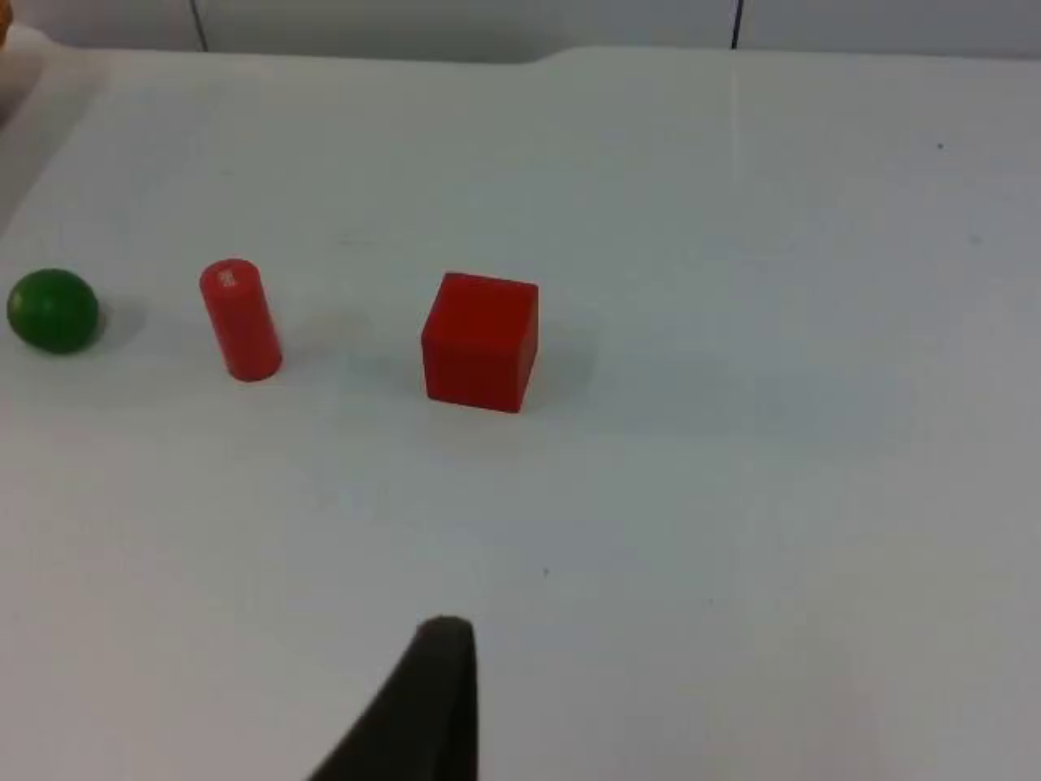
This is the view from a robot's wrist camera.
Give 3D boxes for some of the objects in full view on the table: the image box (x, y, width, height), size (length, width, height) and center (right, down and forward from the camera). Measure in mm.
red cube: [421, 273, 117, 140]; [51, 47, 49]; [-17, -21, 503] mm
red cylinder: [200, 259, 81, 123]; [28, 24, 62]; [-140, -32, 506] mm

